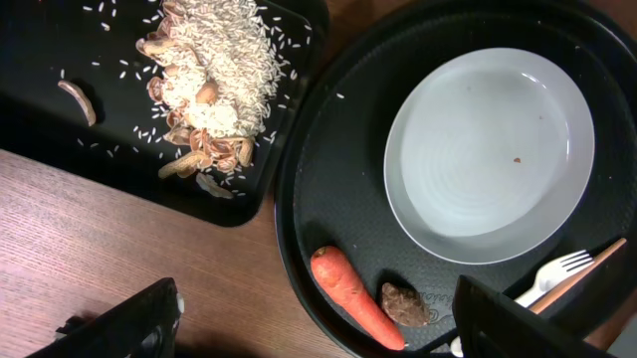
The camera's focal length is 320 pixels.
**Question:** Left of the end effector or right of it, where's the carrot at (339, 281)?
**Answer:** right

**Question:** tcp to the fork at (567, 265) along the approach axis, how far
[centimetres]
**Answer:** 17.9 centimetres

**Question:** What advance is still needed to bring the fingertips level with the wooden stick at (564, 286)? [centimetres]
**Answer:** 16.6 centimetres

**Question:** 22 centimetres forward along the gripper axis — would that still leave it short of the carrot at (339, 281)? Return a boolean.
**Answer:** false

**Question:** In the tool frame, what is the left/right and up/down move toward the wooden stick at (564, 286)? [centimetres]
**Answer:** 24.2 centimetres right, 16.1 centimetres down

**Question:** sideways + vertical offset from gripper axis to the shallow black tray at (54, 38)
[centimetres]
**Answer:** 20.8 centimetres left, 6.1 centimetres up

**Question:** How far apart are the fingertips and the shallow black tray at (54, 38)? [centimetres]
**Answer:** 29.7 centimetres

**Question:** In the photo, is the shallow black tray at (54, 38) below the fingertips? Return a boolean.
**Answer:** false

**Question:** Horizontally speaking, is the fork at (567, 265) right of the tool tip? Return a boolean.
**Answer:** true

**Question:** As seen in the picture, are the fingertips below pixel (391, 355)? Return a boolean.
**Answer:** false

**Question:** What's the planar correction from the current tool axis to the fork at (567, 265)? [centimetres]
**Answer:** 24.8 centimetres right, 14.5 centimetres down

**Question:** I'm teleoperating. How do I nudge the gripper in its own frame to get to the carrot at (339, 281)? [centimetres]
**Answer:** 1.8 centimetres right, 12.7 centimetres down, 13.8 centimetres forward

